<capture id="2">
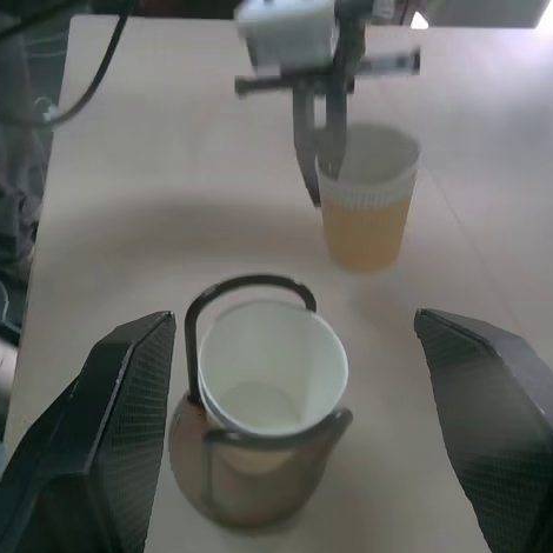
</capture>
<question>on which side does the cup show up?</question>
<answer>Right</answer>
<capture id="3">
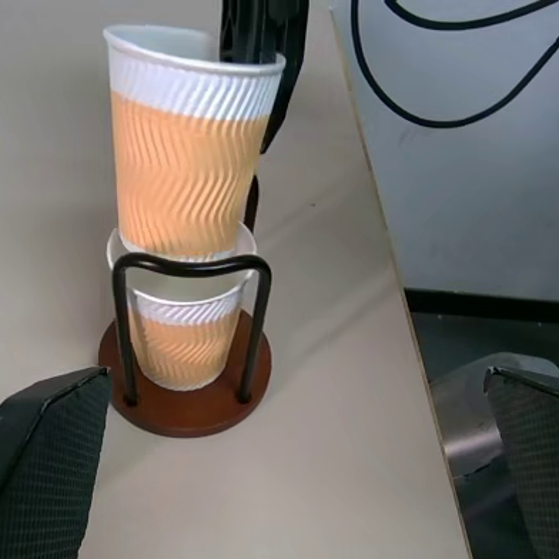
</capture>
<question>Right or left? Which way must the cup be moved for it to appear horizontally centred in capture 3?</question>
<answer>Right</answer>
